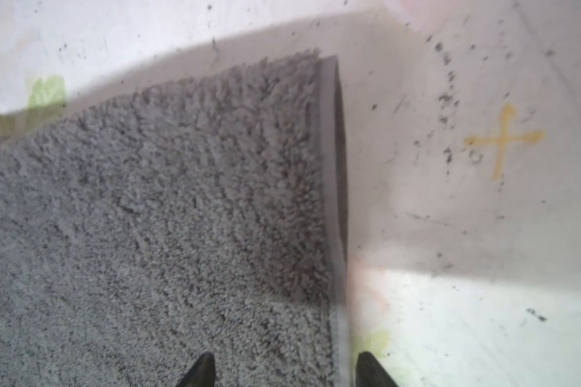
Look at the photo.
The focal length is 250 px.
the faded yellow cross left/right of gripper: right
the faded yellow cross forward distance from tips along the tool axis (cm): 4.0
